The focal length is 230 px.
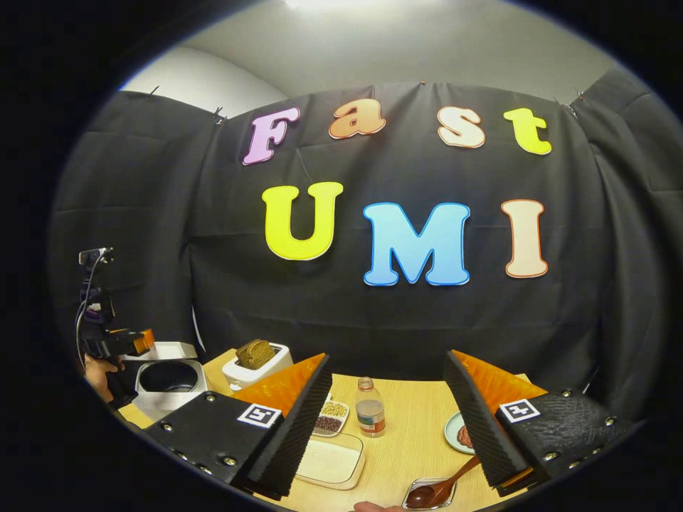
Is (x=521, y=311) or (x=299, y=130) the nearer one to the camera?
(x=521, y=311)

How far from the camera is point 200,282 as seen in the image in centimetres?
91.3

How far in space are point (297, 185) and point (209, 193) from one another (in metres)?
0.46

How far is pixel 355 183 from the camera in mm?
735

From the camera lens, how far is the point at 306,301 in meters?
0.79

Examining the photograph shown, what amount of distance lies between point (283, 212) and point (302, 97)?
0.63 m

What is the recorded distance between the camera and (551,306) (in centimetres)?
50.6

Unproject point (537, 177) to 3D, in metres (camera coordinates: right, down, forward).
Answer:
(0.660, -0.326, 0.531)

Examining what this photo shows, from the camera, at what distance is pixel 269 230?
81.5cm

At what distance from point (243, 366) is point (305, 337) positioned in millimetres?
335

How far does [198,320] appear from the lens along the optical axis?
0.93 meters

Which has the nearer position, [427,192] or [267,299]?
[427,192]

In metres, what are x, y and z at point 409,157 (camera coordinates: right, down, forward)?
(0.214, -0.379, 0.680)

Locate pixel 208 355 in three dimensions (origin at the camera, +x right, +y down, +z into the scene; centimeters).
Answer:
(-72.6, 56.0, 93.7)

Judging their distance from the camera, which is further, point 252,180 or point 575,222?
point 252,180

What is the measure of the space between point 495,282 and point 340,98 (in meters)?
1.00

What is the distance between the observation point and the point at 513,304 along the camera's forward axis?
0.56 m

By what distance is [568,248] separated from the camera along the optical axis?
48.5cm

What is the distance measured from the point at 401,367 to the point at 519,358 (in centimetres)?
43.1

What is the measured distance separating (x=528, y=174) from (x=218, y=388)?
1323mm

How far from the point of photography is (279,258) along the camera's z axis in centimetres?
81.4
